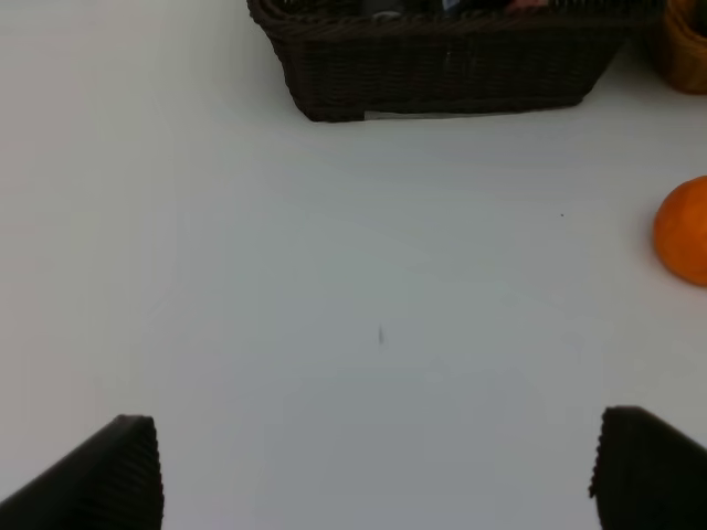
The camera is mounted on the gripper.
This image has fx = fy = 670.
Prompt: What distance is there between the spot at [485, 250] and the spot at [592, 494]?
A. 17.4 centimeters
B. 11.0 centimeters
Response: A.

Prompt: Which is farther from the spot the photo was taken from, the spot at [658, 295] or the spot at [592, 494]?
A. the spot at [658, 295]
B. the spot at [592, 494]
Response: A.

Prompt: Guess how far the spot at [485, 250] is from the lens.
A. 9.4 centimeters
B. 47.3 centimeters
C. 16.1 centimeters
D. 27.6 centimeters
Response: B.

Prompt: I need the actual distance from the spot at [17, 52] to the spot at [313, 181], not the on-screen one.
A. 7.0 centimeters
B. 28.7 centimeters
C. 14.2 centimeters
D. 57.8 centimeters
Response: B.

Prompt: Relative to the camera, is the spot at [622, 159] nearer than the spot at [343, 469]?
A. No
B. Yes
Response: A.

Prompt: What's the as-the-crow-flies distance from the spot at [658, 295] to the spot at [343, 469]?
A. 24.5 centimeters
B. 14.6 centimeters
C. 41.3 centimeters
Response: A.

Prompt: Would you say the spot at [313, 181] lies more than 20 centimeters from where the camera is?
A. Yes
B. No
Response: A.

